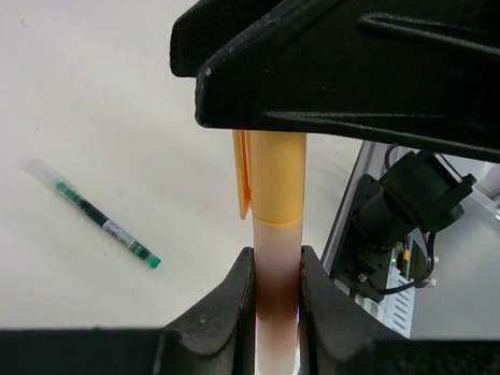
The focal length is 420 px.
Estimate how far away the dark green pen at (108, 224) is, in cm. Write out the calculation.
True span ≈ 14.6 cm
Edge pixels: (29, 162), (159, 264)
Span in pixels = √((159 − 29)² + (264 − 162)²) = 165 px
Depth = focal length × true span ÷ span in pixels = 420 × 14.6 ÷ 165 = 37.2 cm
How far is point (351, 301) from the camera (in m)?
0.095
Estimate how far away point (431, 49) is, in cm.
8.9
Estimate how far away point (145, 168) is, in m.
0.430
